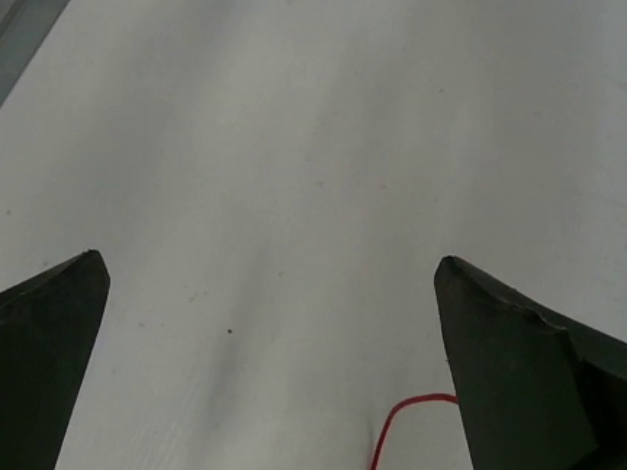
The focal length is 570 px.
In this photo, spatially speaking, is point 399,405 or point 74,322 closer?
point 74,322

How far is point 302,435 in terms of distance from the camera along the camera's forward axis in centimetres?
33.8

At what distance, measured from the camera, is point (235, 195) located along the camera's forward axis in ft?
1.196

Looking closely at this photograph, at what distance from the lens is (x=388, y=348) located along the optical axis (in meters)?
0.364

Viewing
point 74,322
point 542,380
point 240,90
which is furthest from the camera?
point 240,90

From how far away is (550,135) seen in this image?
43.9 centimetres

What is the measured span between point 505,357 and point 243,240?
263 millimetres

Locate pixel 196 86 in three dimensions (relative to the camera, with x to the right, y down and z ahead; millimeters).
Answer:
(-79, -100, 377)

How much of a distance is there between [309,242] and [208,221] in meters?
0.066

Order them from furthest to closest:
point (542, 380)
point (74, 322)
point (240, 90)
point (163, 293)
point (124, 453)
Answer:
1. point (240, 90)
2. point (163, 293)
3. point (124, 453)
4. point (74, 322)
5. point (542, 380)

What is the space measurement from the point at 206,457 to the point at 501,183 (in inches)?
10.73

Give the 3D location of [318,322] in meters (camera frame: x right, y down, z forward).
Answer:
(0.003, 0.054, 0.357)

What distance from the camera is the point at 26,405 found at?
0.107 meters

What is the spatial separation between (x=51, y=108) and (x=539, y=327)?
1.099 feet

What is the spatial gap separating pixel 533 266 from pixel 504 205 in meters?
0.047

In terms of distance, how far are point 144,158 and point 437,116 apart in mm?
212

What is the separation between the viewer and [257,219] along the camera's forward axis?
0.364 metres

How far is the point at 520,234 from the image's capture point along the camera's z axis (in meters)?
0.410

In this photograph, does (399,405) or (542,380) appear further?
(399,405)

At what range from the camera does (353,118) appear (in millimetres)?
400

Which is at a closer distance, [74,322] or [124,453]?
[74,322]

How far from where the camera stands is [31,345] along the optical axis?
0.108 m

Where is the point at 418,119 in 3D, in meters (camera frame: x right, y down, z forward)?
(0.076, -0.084, 0.414)
